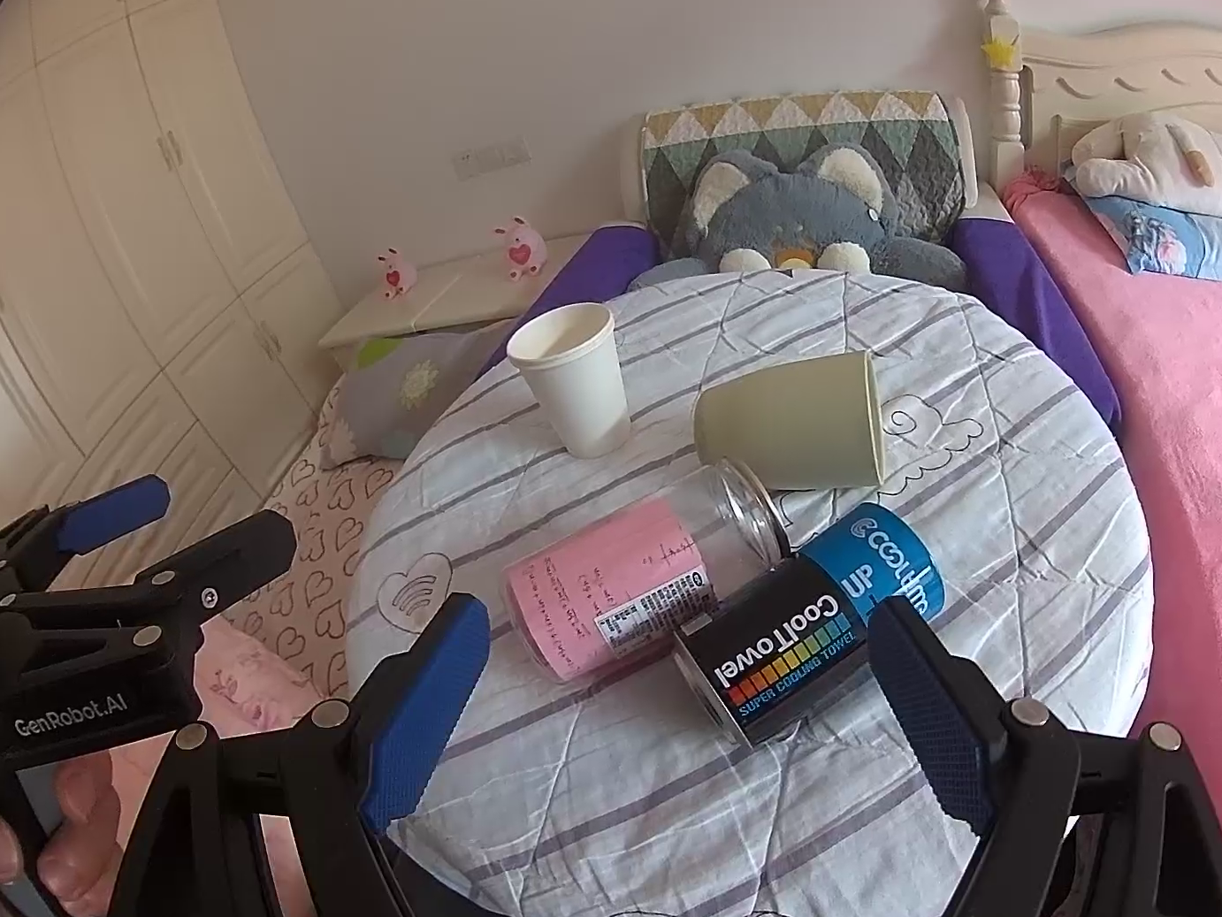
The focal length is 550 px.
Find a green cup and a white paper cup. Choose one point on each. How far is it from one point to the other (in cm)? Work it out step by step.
Green cup: at (805, 424), depth ≈ 28.4 cm
White paper cup: at (569, 389), depth ≈ 34.5 cm
Gap in the image plane ≈ 14.0 cm
Depth gap = 34.5 - 28.4 = 6.1 cm
Total distance = √(gap in the image plane² + depth gap²) = √(14.0² + 6.1²) = 15.3 cm
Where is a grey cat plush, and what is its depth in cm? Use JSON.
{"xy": [829, 213], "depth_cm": 88.3}
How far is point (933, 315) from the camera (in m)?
0.419
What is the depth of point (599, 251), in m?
1.040
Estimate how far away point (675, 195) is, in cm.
106.6
